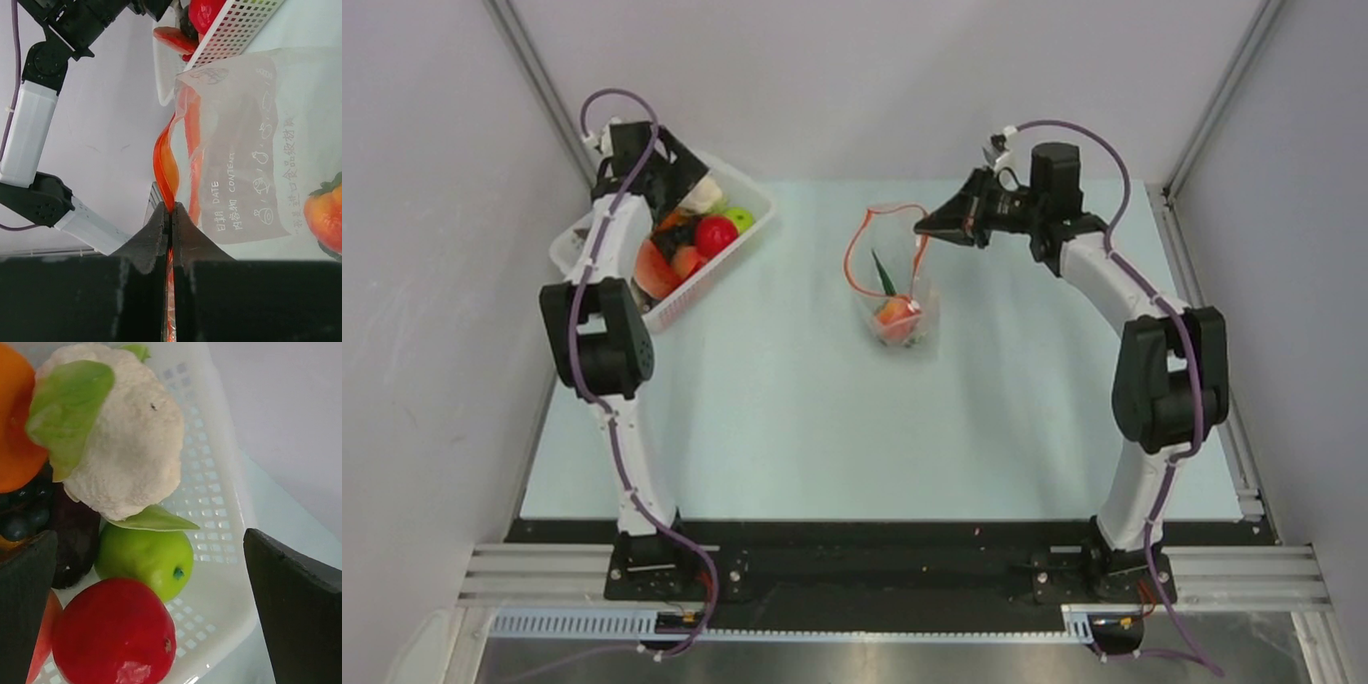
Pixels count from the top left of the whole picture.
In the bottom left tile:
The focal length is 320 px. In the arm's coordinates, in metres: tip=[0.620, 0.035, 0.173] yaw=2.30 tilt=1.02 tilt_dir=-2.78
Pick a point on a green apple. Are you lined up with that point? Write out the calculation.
Green apple: at (147, 557)
Going straight down, the gripper lands at: (84, 526)
Offset right in the image ≈ 0.041 m
Offset up in the image ≈ -0.023 m
Image right, in the arm's axes = (cos(yaw), sin(yaw)) = (cos(2.30), sin(2.30)) = (-0.666, 0.746)
Image up, in the arm's axes = (-sin(yaw), cos(yaw)) = (-0.746, -0.666)
Move = offset right * image right + offset up * image up = 0.041 * (-0.666, 0.746) + (-0.023) * (-0.746, -0.666) = (-0.010, 0.046) m
Target = tip + move = (0.620, 0.035) + (-0.010, 0.046) = (0.610, 0.081) m
Length of the move = sqrt((-0.010)^2 + 0.046^2) = 0.047 m
Lined up (within 0.02 m)? 0.047 >= 0.02, so no
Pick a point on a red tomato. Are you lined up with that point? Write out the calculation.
Red tomato: at (114, 636)
Going straight down, the gripper lands at: (84, 526)
Offset right in the image ≈ -0.004 m
Offset up in the image ≈ -0.057 m
Image right, in the arm's axes = (cos(yaw), sin(yaw)) = (cos(2.30), sin(2.30)) = (-0.666, 0.746)
Image up, in the arm's axes = (-sin(yaw), cos(yaw)) = (-0.746, -0.666)
Move = offset right * image right + offset up * image up = -0.004 * (-0.666, 0.746) + (-0.057) * (-0.746, -0.666) = (0.045, 0.035) m
Target = tip + move = (0.620, 0.035) + (0.045, 0.035) = (0.665, 0.070) m
Length of the move = sqrt(0.045^2 + 0.035^2) = 0.057 m
Lined up (within 0.02 m)? 0.057 >= 0.02, so no
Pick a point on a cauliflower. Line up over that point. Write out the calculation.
Cauliflower: at (135, 446)
Going straight down, the gripper lands at: (84, 526)
Offset right in the image ≈ 0.006 m
Offset up in the image ≈ 0.047 m
Image right, in the arm's axes = (cos(yaw), sin(yaw)) = (cos(2.30), sin(2.30)) = (-0.666, 0.746)
Image up, in the arm's axes = (-sin(yaw), cos(yaw)) = (-0.746, -0.666)
Move = offset right * image right + offset up * image up = 0.006 * (-0.666, 0.746) + 0.047 * (-0.746, -0.666) = (-0.039, -0.027) m
Target = tip + move = (0.620, 0.035) + (-0.039, -0.027) = (0.581, 0.008) m
Length of the move = sqrt((-0.039)^2 + (-0.027)^2) = 0.047 m
Lined up already (within 0.02 m)? 0.047 >= 0.02, so no
